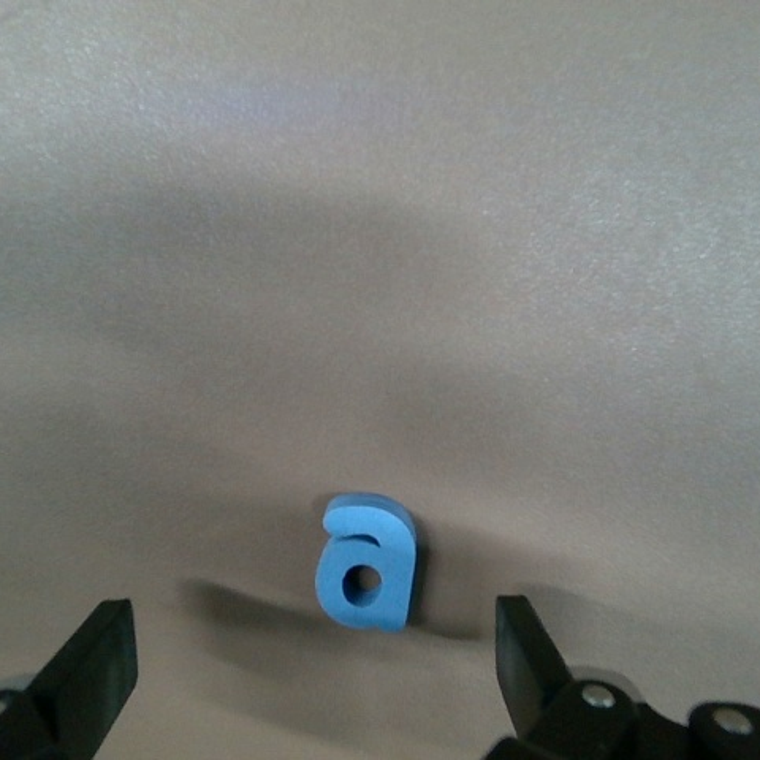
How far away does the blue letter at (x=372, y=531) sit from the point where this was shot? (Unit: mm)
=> approximately 144 mm
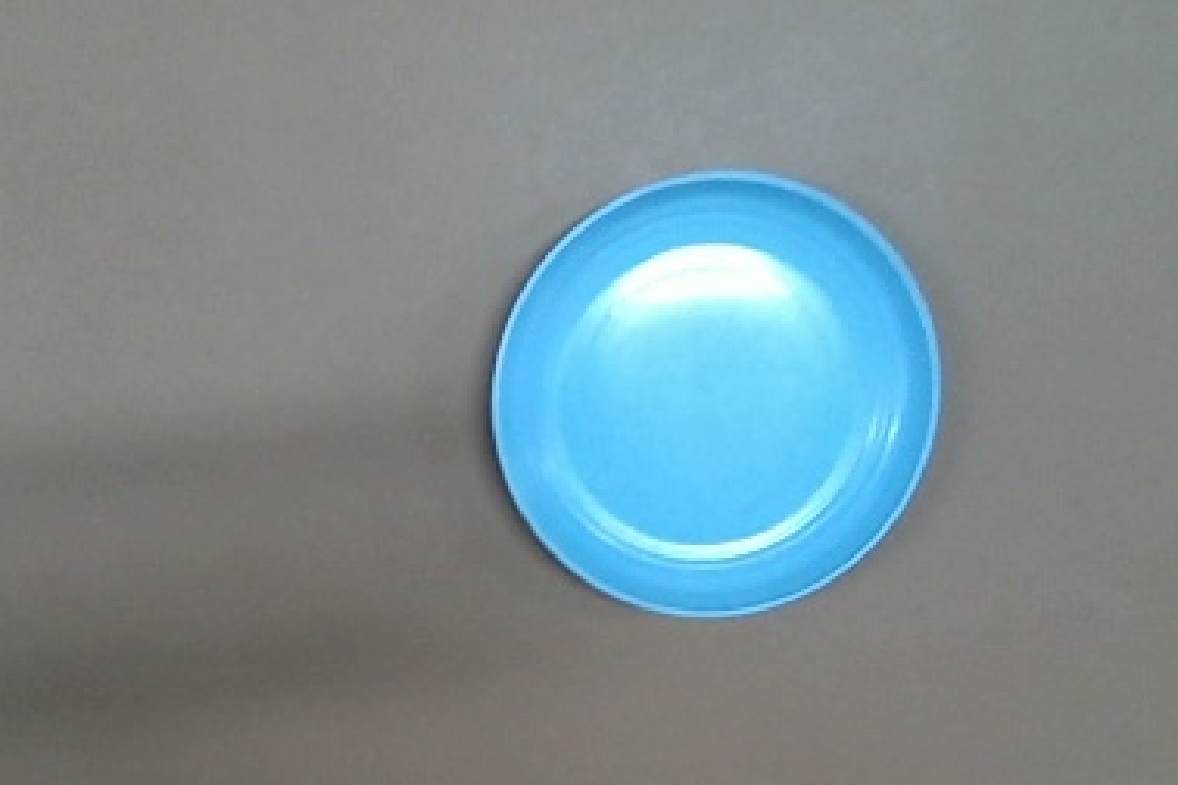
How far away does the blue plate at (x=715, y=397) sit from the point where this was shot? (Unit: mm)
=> approximately 545 mm
